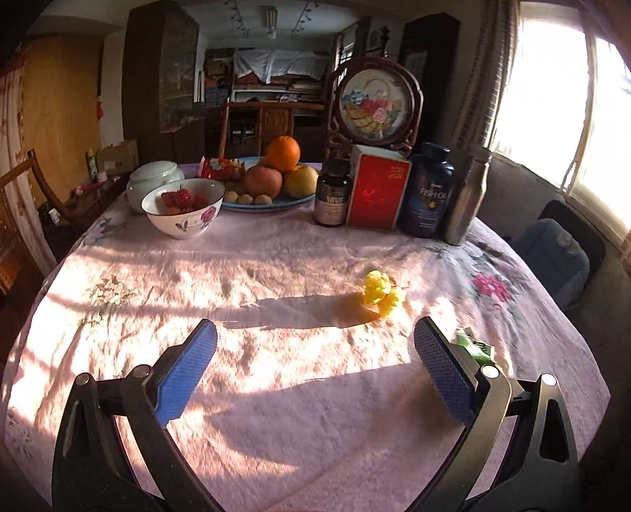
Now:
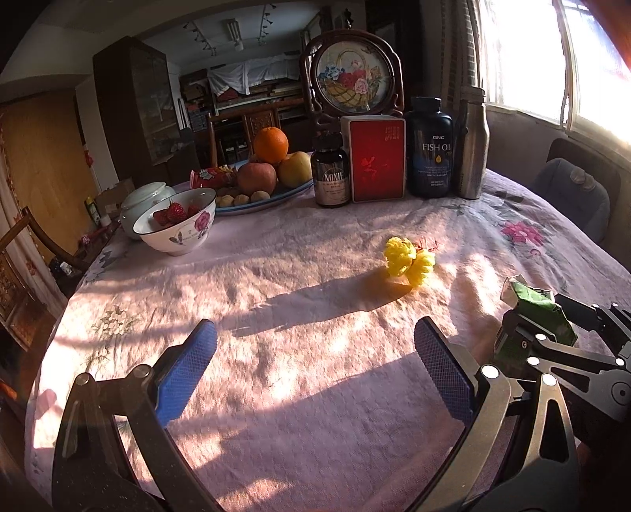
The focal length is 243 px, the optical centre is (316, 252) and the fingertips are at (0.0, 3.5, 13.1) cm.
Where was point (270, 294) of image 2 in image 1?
[260, 296]
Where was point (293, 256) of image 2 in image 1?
[284, 266]
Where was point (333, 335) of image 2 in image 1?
[309, 342]
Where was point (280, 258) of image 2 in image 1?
[272, 265]
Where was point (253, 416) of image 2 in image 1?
[233, 397]
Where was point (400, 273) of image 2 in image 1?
[373, 303]
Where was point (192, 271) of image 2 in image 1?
[191, 259]
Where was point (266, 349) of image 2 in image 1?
[251, 343]
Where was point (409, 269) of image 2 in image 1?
[382, 301]
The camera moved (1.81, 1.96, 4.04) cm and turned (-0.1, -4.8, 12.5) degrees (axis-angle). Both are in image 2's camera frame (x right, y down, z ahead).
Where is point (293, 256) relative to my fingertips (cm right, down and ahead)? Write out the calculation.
Match in image 1: (284, 266)
Lens distortion: small
Without the rotation = (284, 266) rotated by (0.1, 4.8, -12.5) degrees = (308, 270)
Shift in x = 308 − 293 = 15 px
Pixels from centre = 308 − 316 = -8 px
Depth = (focal length × move right − pixels from centre × move ahead) / shift = (243 × 1.81 − (-8) × 4.04) / 15 = (439.83 − (-32.32)) / 15 = 472.15 / 15 = 31.5 cm
Right of the camera = (x − centre x) × depth / focal length = (293 − 316) × 31.5 / 243 = -3.0 cm
Down from the camera = (y − centre y) × depth / focal length = (256 − 252) × 31.5 / 243 = 0.5 cm
Offset = (right, down, depth) − fingertips = (-3.0, 0.5, 31.5) − (0.0, 3.5, 13.1) = (-3.0, -3.0, 18.4) cm
Between the fingers? no
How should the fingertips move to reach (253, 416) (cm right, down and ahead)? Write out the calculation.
Match in image 1: (233, 397)
Lens distortion: too large to triangulate
Estimated depth ≈ 14.8 cm
Right of the camera ≈ -4.7 cm
Down from the camera ≈ 12.4 cm
Offset = (right, down, depth) − fingertips = (-4.7, 12.4, 14.8) − (0.0, 3.5, 13.1) = (-4.7, 8.9, 1.7) cm
Between the fingers? no
